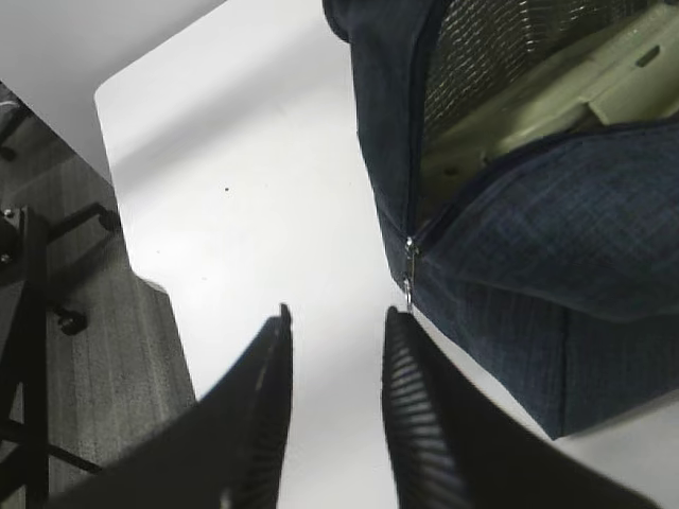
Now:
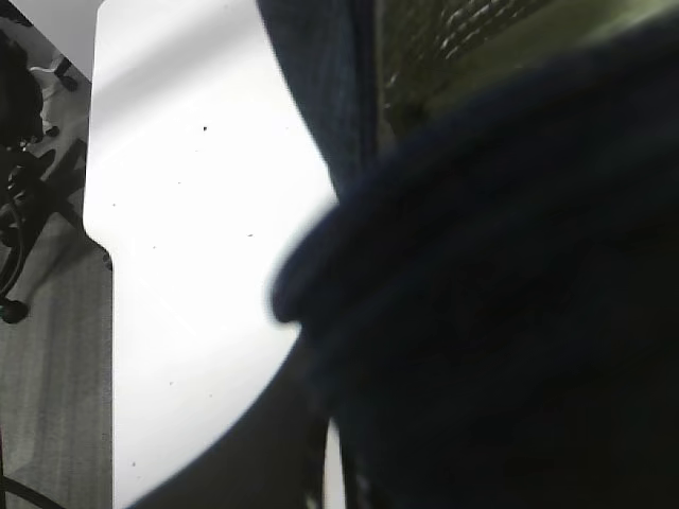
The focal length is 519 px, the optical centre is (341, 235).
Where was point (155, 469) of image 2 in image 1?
hidden
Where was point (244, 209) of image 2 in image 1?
[278, 246]
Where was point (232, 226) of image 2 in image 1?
[271, 259]
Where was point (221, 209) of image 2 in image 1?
[258, 247]
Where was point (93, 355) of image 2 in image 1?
[55, 422]
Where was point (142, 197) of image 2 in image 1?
[186, 245]
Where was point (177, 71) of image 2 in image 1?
[192, 145]
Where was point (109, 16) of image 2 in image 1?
[110, 98]
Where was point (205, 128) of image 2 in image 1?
[229, 189]
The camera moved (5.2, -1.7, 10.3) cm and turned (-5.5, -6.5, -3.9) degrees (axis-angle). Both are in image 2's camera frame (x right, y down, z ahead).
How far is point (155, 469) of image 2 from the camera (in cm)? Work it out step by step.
Same point in image 1: hidden, so can't triangulate
Depth ~ 21.3 cm
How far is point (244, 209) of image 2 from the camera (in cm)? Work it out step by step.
Same point in image 1: (278, 246)
Lens distortion: small
With the camera's turn undone = (278, 246) rotated by (5.5, 6.5, 3.9) degrees = (338, 194)
Parallax in x = 338 - 244 = 94 px
Pixels from centre = 338 - 341 = -3 px
Depth = (focal length * move right - pixels from centre * move ahead) / parallax = (519 * 5.2 - (-3) * 10.3) / 94 = (2698.8 - (-30.9)) / 94 = 2729.7 / 94 = 29.0 cm
